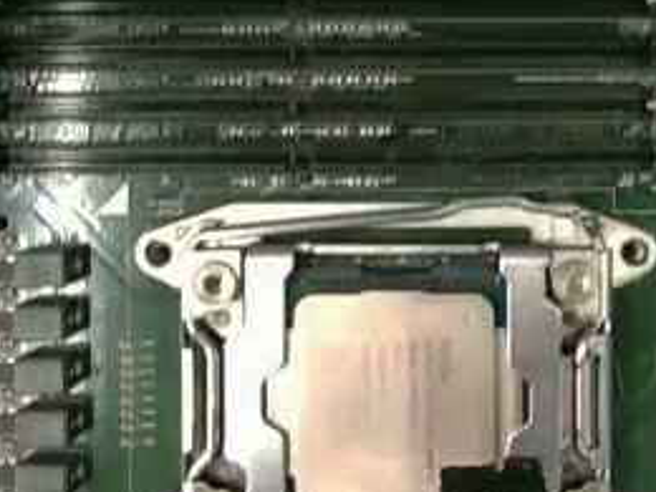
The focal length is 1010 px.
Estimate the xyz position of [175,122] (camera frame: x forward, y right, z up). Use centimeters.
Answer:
(20.0, -3.0, 2.5)

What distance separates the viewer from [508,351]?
193 mm

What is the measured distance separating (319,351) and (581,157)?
0.206 ft

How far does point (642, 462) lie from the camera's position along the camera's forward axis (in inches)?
7.88

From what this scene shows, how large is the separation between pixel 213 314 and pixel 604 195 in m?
0.080

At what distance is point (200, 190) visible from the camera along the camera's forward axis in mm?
202

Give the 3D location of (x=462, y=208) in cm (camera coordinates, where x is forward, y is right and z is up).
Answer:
(19.5, 2.6, 0.7)

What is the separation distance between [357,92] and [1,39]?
70 millimetres

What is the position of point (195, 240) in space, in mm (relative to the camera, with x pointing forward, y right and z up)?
(199, -25, 1)

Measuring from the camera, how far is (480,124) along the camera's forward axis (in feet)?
0.634

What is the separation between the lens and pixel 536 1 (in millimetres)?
189

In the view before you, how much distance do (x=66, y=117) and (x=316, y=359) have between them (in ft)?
0.224

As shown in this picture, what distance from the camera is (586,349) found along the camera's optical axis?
7.60 inches

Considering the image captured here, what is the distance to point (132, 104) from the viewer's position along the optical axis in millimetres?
200

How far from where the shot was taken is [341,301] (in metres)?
0.194

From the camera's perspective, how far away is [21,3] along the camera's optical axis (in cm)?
19.9

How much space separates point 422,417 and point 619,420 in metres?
0.040

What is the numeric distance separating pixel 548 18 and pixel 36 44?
0.100m
